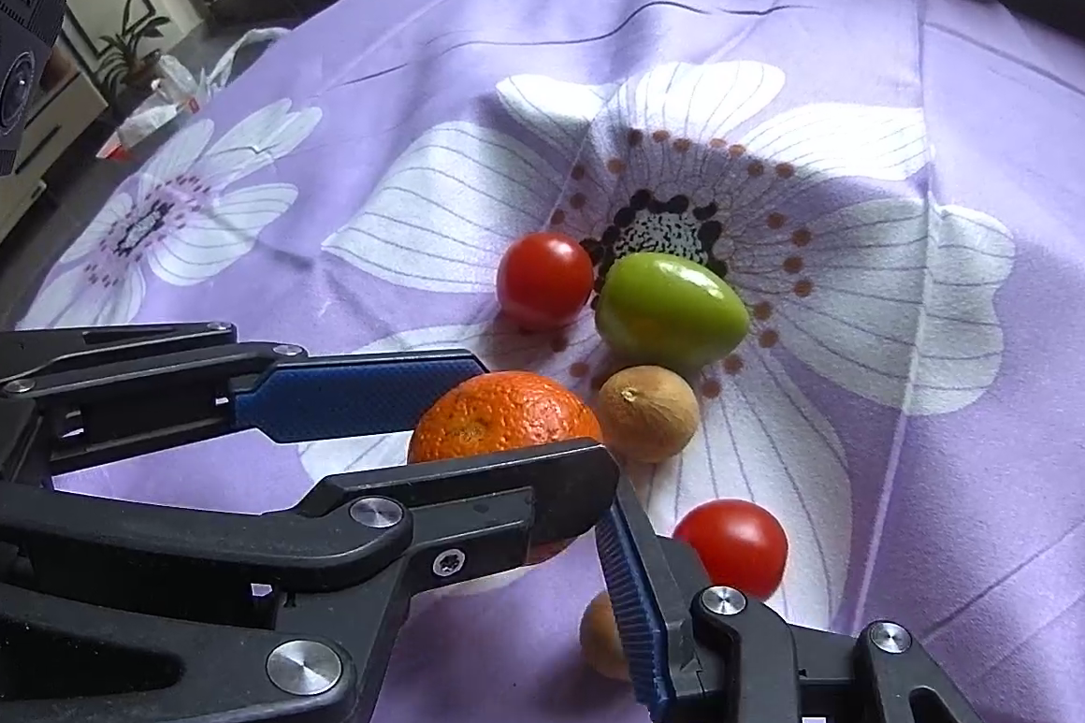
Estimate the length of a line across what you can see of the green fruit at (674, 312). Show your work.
Real span ≈ 4.3 cm
Edge pixels: (599, 298), (747, 327)
Span in the image = √((747 - 599)² + (327 - 298)²) = 151 px
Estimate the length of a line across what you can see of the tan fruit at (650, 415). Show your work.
Real span ≈ 2.6 cm
Edge pixels: (632, 367), (666, 458)
Span in the image = √((666 - 632)² + (458 - 367)²) = 97 px
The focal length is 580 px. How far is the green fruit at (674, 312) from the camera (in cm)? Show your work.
Depth = focal length · real span / span in the image = 580 · 4.3 / 151 = 16.5 cm
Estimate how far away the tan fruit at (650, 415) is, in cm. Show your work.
Depth = focal length · real span / span in the image = 580 · 2.6 / 97 = 15.5 cm
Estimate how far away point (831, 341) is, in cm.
14.6
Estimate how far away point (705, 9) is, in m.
0.271
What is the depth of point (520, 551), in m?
0.079
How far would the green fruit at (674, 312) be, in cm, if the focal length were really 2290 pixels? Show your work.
Depth = focal length · real span / span in the image = 2290 · 4.3 / 151 = 65.2 cm
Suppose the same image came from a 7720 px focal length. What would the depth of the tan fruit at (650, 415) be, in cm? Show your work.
Depth = focal length · real span / span in the image = 7720 · 2.6 / 97 = 206.9 cm
